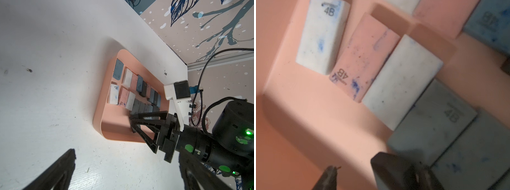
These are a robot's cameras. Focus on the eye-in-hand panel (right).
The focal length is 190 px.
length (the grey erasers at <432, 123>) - 4.0 cm
